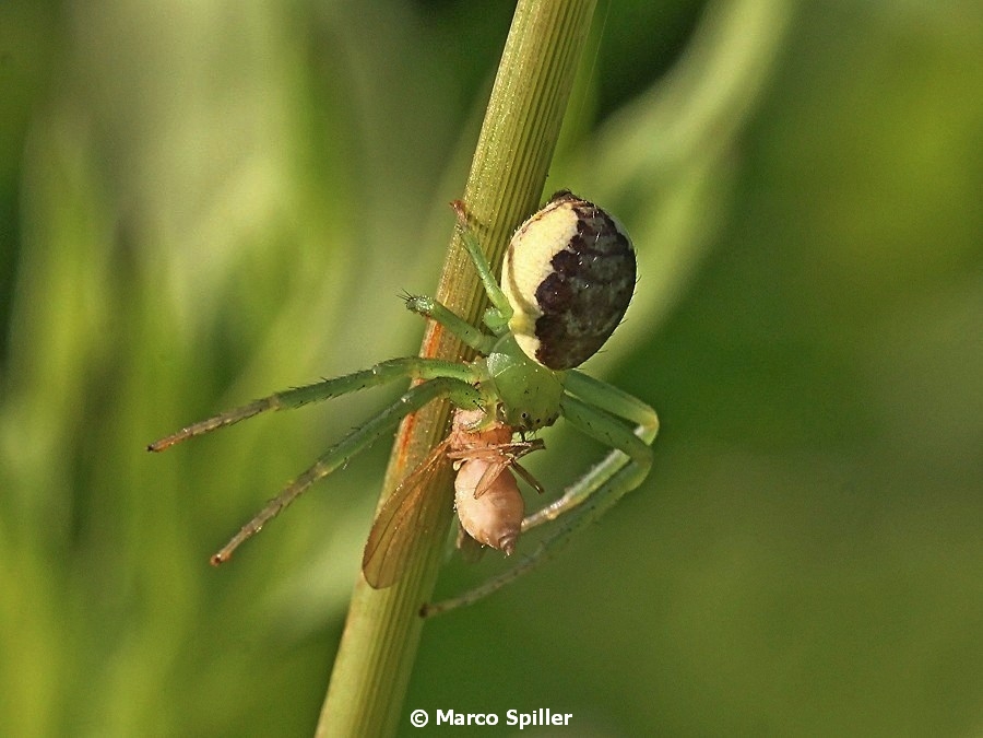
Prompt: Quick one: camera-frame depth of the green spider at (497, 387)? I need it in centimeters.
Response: Roughly 4.0 cm.

